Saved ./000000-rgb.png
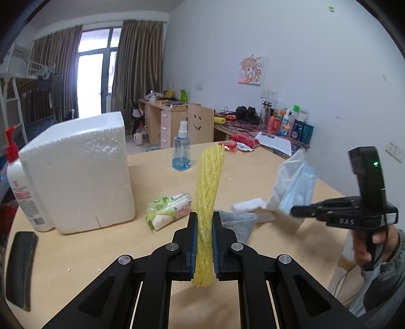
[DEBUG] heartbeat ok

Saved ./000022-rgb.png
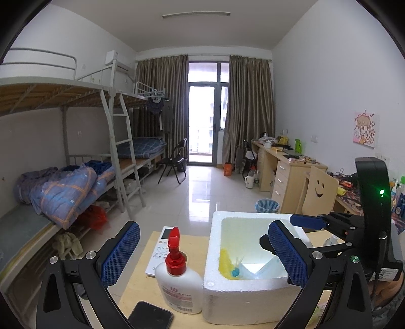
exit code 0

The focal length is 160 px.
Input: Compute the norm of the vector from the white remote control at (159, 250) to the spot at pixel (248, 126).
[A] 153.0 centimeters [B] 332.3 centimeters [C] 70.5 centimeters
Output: [B] 332.3 centimeters
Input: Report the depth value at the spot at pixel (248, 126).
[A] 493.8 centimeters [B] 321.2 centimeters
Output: [B] 321.2 centimeters
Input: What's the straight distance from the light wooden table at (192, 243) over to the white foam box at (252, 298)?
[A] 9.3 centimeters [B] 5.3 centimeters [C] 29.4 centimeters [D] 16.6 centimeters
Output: [C] 29.4 centimeters
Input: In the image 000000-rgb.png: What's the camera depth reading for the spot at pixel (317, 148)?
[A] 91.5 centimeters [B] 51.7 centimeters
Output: [A] 91.5 centimeters
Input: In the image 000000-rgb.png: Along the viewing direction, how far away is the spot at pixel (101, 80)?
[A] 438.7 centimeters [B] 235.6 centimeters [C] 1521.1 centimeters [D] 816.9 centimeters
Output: [B] 235.6 centimeters
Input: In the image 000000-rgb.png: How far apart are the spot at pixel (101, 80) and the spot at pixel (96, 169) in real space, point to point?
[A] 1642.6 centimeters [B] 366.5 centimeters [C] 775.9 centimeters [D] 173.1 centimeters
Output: [B] 366.5 centimeters
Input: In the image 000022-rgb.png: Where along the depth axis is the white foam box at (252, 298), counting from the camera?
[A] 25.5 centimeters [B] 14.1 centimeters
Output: [B] 14.1 centimeters
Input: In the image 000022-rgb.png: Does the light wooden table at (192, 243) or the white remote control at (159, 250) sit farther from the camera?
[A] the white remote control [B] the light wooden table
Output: [B] the light wooden table
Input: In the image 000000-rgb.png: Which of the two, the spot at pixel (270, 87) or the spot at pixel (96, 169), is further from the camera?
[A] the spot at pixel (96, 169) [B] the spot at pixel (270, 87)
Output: [B] the spot at pixel (270, 87)
